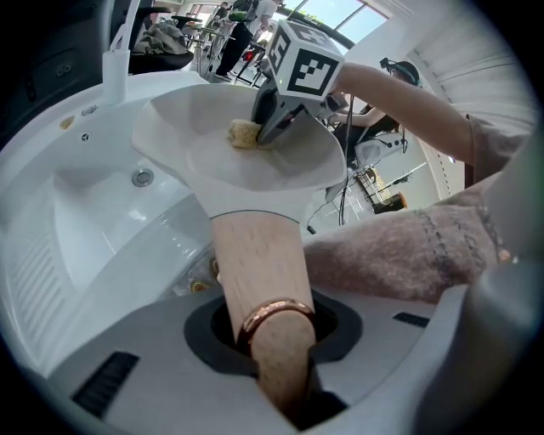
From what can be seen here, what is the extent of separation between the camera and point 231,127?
0.658ft

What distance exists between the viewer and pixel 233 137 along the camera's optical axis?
0.207 metres

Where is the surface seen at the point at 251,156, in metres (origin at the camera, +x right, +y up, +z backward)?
(-0.039, 0.113, -0.227)

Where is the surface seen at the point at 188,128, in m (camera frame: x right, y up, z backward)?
(-0.147, 0.155, -0.176)

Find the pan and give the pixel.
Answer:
(223,166)

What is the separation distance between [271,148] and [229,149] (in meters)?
0.089

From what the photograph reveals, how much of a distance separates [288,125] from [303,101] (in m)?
0.055

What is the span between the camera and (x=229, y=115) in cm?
23.6

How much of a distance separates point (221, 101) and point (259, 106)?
9.7 centimetres

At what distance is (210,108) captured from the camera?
0.205 metres

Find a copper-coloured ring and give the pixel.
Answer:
[276, 313]

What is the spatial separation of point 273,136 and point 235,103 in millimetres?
147

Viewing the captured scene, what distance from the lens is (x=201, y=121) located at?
0.654ft

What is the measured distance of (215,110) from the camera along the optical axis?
21.5cm

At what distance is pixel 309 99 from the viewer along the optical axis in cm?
12.9

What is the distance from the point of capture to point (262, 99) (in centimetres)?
18.6
